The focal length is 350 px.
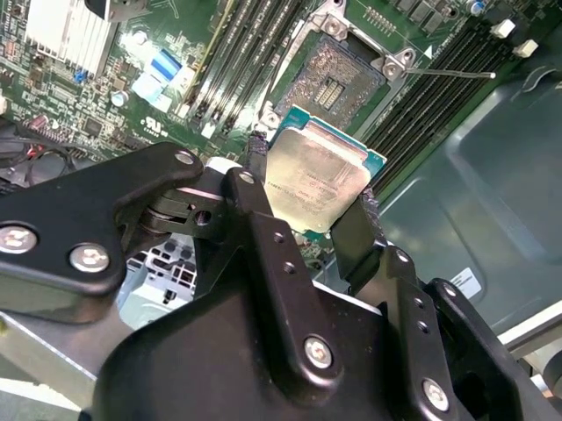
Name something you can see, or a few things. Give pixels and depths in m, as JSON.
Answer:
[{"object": "cpu", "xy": [318, 171], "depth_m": 0.141}]

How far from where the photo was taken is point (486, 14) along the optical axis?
0.639ft

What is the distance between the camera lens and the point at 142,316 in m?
0.251

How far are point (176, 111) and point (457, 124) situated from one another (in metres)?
0.194

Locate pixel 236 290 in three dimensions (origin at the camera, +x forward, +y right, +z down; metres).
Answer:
(0.075, -0.009, 0.018)

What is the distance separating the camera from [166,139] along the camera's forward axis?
10.22 inches

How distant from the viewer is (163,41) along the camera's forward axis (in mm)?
220

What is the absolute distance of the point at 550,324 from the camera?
137 mm

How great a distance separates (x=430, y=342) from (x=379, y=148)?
0.193 meters

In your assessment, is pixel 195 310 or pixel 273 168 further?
pixel 273 168

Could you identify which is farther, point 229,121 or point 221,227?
point 229,121

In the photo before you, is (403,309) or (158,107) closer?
(403,309)

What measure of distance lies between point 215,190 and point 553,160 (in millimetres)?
173

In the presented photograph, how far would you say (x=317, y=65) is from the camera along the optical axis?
22.2 centimetres

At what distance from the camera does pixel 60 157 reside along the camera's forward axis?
0.273m

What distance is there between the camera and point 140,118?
0.822 ft

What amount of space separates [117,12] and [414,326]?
179 mm

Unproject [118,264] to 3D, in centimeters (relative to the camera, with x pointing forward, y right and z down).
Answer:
(6.3, -2.9, 1.0)
